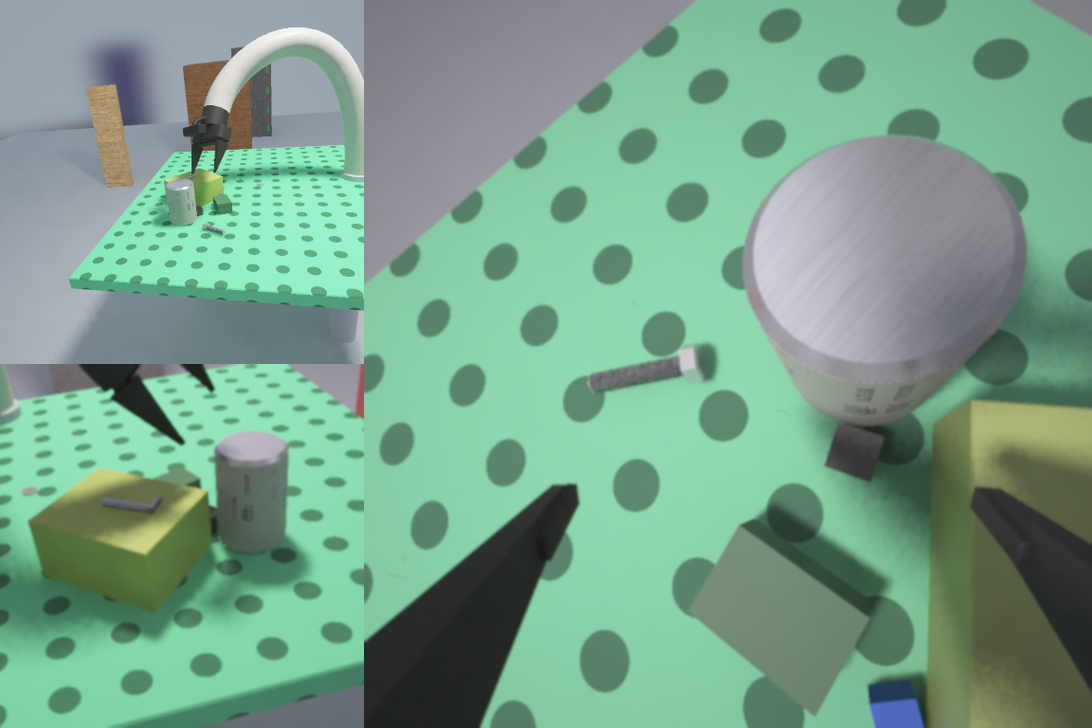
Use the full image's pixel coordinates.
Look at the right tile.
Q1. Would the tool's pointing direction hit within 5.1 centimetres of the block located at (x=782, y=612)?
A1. No.

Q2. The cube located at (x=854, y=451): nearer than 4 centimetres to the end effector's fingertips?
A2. No.

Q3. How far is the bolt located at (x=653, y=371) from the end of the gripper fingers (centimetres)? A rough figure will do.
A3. Something like 15 centimetres.

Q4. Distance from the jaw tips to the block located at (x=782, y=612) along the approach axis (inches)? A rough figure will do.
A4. 2 inches.

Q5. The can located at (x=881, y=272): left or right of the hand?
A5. Right!

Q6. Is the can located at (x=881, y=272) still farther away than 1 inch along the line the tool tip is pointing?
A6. Yes.

